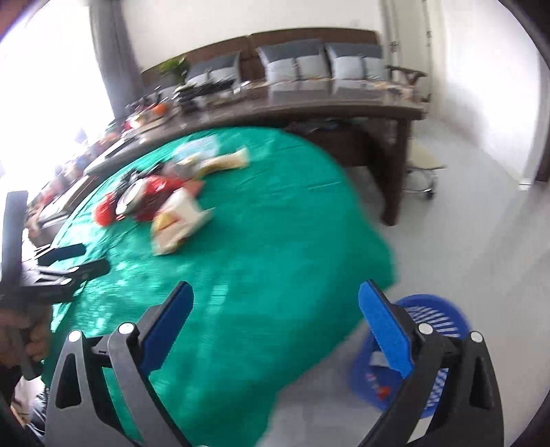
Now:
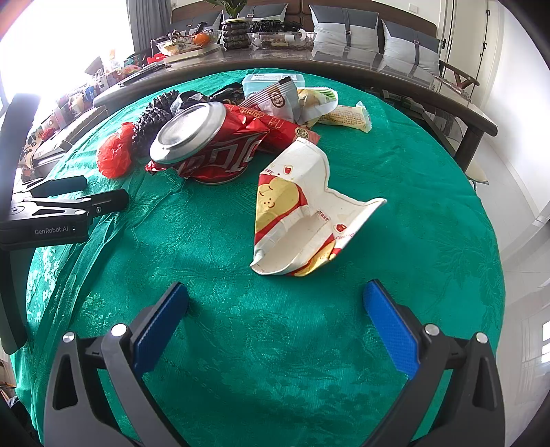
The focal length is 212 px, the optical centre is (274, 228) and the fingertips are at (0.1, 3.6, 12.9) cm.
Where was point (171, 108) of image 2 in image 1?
[130, 181]
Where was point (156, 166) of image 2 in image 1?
[123, 215]
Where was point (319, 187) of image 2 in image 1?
[187, 211]
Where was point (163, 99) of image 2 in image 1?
[128, 175]
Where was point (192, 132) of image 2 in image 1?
[133, 196]
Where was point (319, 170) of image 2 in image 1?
[185, 203]
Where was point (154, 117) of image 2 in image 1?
[122, 188]
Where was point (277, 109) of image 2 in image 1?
[178, 173]
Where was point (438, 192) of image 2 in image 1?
[283, 192]
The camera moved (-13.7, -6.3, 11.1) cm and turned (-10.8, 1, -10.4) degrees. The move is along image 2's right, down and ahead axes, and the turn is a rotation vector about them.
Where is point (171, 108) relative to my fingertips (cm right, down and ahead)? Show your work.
In image 1: (130, 181)
Lens distortion: too large to triangulate
Depth by eye ≈ 19.1 cm
Right of the camera ≈ -11.7 cm
Down from the camera ≈ -13.6 cm
Offset = (right, down, depth) - fingertips = (-11.7, -13.6, 19.1) - (0.1, 3.6, 12.9) = (-11.8, -17.2, 6.2) cm
Is that point where the fingertips would close? no
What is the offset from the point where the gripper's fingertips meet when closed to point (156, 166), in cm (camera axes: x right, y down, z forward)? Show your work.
In image 1: (123, 215)
Lens distortion: too large to triangulate
Depth by eye ≈ 13.8 cm
Right of the camera ≈ -8.9 cm
Down from the camera ≈ -4.7 cm
Offset = (right, down, depth) - fingertips = (-8.9, -4.7, 13.8) - (0.1, 3.6, 12.9) = (-9.0, -8.3, 0.9) cm
Is that point where the fingertips would close? no
